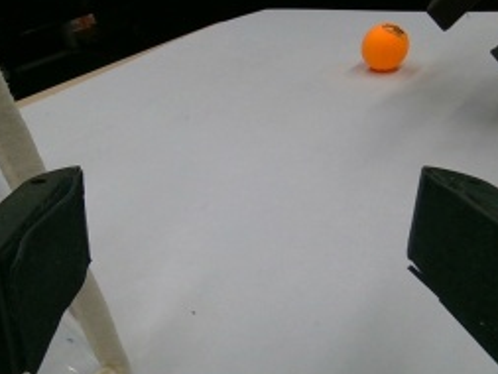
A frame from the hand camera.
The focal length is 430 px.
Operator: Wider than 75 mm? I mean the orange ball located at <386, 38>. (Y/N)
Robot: N.
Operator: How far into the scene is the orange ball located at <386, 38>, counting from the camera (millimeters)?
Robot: Somewhere near 366 mm.
